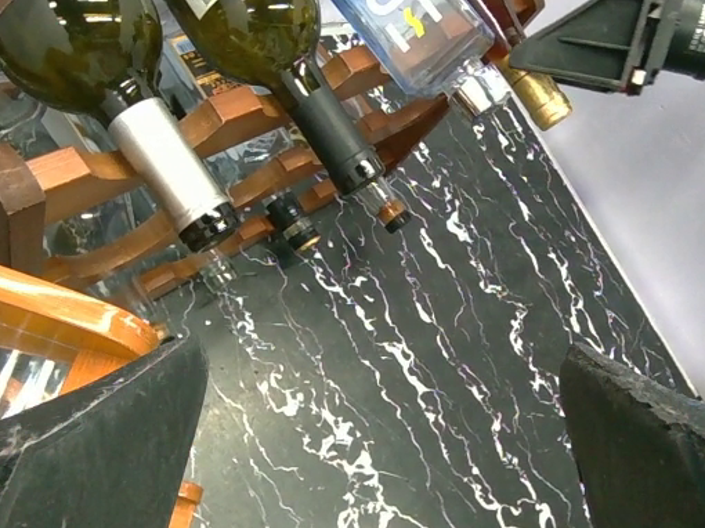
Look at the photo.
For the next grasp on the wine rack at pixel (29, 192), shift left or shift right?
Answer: The answer is left.
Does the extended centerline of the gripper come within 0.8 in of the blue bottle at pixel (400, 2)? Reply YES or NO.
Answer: NO.
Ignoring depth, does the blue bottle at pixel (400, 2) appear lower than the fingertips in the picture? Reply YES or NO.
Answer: NO.
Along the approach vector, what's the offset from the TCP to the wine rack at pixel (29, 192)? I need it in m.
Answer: 0.088 m.
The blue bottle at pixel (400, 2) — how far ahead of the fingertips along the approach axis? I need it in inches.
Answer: Something like 10.2 in.
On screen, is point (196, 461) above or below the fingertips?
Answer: Point (196, 461) appears below the fingertips in the picture.
